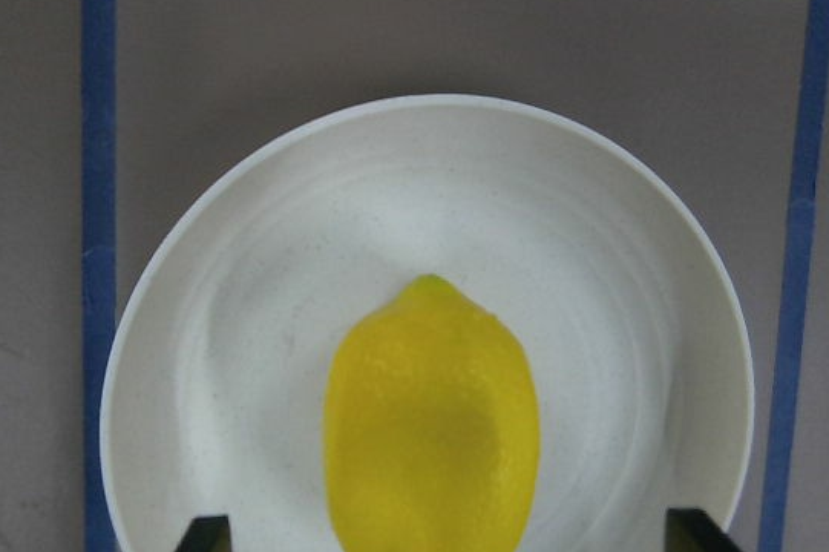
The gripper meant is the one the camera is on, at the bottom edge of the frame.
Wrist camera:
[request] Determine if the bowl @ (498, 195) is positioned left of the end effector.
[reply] no
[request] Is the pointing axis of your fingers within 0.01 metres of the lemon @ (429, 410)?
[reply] no
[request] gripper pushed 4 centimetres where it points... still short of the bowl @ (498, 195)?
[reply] yes
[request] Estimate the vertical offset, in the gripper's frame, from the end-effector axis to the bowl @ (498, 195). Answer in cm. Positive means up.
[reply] 7.4
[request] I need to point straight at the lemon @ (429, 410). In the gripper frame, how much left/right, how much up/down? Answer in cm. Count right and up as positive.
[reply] -0.2, 2.1
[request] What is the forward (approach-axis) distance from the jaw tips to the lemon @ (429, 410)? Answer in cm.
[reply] 2.1
